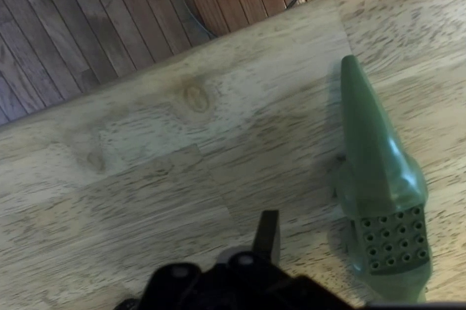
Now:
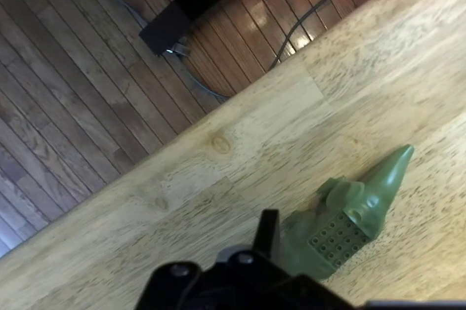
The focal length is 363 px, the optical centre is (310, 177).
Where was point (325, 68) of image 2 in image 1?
[367, 25]
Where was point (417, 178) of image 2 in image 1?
[445, 200]
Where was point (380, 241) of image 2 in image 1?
hidden
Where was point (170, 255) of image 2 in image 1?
[98, 233]
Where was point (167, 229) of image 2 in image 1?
[99, 197]
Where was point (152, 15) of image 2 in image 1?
out of view
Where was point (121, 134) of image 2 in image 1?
[93, 53]
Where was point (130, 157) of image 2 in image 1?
[100, 81]
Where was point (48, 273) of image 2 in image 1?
out of view
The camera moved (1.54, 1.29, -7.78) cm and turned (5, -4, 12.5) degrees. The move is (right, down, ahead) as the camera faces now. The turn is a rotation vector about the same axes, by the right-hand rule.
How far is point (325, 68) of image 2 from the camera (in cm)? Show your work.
Match in image 1: (367, 25)
Lens distortion: small
With the camera's turn undone = (367, 25) rotated by (-5, 4, -12.5) degrees = (360, 48)
Disparity in x = 360 - 325 = 35 px
Pixels from centre = 360 - 310 = 50 px
Depth = (focal length * move right - pixels from centre * move ahead) / disparity = (363 * 1.54 - 50 * (-7.78)) / 35 = (559.02 - (-389)) / 35 = 948.02 / 35 = 27.1 cm
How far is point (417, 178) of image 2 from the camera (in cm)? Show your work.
Match in image 1: (445, 200)
Lens distortion: small
With the camera's turn undone = (445, 200) rotated by (-5, 4, -12.5) degrees = (481, 199)
Disparity in x = 481 - 417 = 64 px
Pixels from centre = 481 - 310 = 171 px
Depth = (focal length * move right - pixels from centre * move ahead) / disparity = (363 * 1.54 - 171 * (-7.78)) / 64 = (559.02 - (-1330.38)) / 64 = 1889.4 / 64 = 29.5 cm
